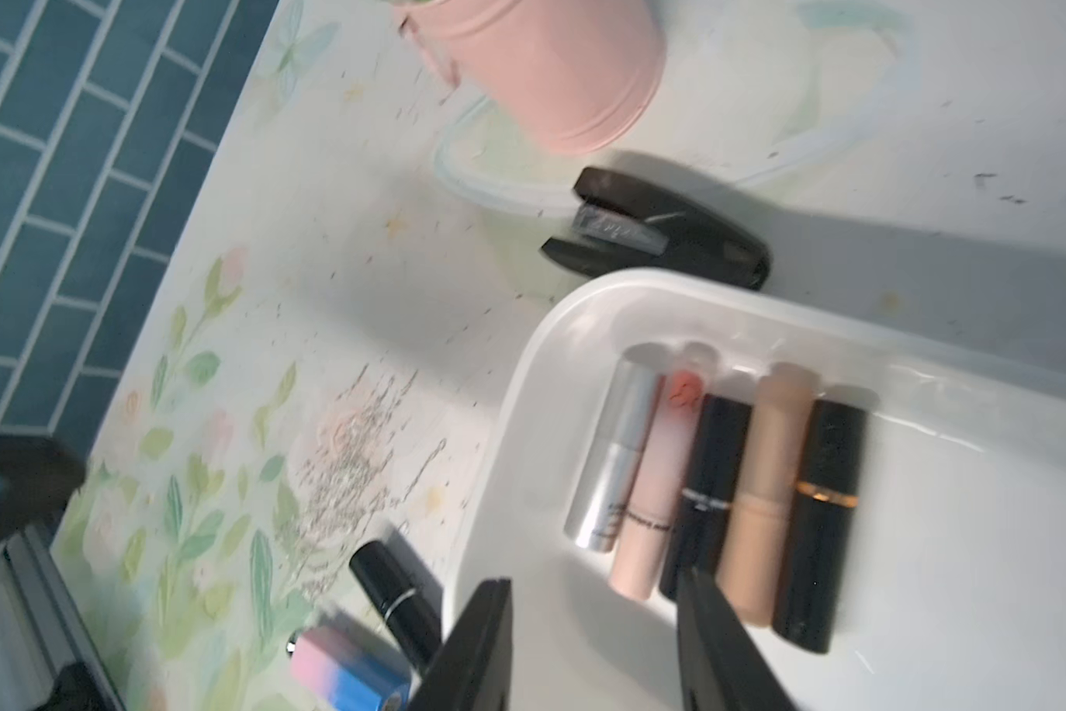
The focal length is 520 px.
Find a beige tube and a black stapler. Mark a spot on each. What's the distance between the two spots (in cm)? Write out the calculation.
Beige tube: at (783, 393), depth ~ 19.6 cm
Black stapler: at (638, 226), depth ~ 24.3 cm
Difference across the image ~ 8.1 cm
Depth difference = 24.3 - 19.6 = 4.7 cm
Total distance = sqrt(difference across the image**2 + depth difference**2) = sqrt(8.1**2 + 4.7**2) = 9.4 cm
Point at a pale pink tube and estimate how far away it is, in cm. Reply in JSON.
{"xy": [675, 423], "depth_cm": 21.8}
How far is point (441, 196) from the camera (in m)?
0.35
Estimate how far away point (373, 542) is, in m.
0.29
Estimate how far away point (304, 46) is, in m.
0.49
